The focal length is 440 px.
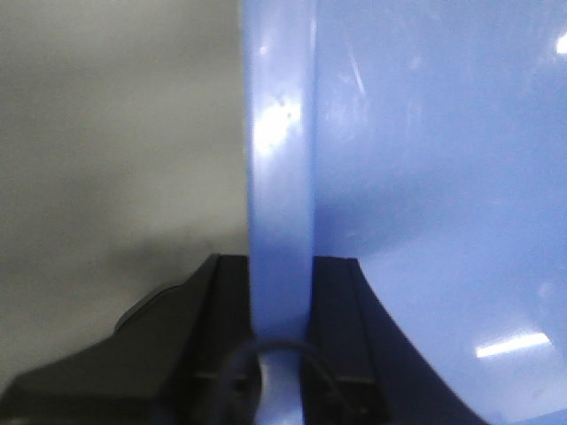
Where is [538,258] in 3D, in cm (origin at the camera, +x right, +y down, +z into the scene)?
(9.8, 2.4, 16.3)

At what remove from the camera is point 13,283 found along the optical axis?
3.104 ft

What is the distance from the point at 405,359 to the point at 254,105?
0.161ft

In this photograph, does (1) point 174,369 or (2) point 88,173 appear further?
(2) point 88,173

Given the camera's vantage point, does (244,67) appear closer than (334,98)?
Yes

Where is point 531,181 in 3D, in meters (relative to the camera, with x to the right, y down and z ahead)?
(0.089, -0.004, 0.152)

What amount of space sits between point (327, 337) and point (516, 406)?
0.485 ft

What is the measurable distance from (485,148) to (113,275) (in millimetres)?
957

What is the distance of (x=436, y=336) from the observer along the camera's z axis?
16.7 centimetres

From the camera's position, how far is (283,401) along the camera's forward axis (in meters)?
0.099

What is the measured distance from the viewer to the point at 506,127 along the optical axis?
0.474ft

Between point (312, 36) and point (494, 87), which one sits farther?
point (494, 87)

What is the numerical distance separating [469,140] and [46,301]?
102.3cm

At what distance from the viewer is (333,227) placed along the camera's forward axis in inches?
5.88

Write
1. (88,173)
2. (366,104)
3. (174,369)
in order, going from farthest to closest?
(88,173) → (366,104) → (174,369)

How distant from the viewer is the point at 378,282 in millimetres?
159

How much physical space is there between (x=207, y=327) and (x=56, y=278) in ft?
3.278

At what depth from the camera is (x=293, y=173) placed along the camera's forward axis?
0.080 meters

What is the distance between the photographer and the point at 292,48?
0.235ft

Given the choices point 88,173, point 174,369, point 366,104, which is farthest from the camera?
point 88,173

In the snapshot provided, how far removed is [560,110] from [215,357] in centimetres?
13.7

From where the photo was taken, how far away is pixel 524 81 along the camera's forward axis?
0.459ft

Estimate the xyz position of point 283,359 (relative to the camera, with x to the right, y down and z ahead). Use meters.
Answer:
(0.002, 0.034, 0.091)
